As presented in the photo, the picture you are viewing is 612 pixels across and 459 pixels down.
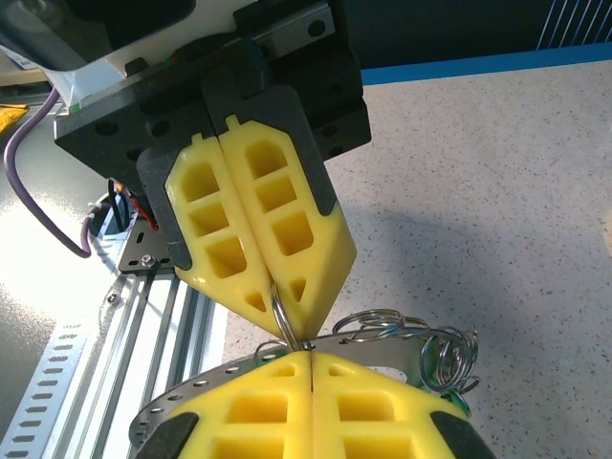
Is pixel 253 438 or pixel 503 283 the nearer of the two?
pixel 253 438

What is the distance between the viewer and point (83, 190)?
50.1 centimetres

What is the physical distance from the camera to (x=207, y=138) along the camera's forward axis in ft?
0.361

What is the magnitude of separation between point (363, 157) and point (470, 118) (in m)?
0.168

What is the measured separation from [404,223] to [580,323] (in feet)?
0.588

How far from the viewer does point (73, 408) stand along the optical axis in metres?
0.310

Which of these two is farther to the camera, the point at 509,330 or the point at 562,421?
the point at 509,330

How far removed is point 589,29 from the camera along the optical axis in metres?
0.611

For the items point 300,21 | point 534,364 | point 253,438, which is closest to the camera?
point 253,438

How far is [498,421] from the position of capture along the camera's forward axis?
273 millimetres

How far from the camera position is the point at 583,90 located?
0.529 meters

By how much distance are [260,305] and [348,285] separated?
0.863ft

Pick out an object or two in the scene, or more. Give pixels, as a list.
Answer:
- keyring (280, 317)

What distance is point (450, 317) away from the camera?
0.329m

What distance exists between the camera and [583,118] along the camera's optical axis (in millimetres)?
489

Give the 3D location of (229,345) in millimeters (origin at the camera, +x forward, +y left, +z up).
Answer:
(332, 69, -100)

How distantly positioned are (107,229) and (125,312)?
0.428ft

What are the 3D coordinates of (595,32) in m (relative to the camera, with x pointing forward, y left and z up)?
(0.616, -0.477, 0.332)
